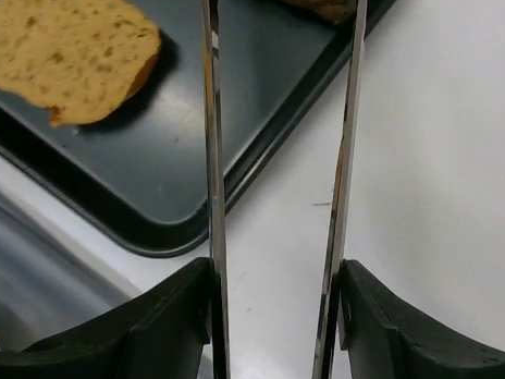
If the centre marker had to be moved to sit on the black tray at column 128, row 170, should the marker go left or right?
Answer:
left
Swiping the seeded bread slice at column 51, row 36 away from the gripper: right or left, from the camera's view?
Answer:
left
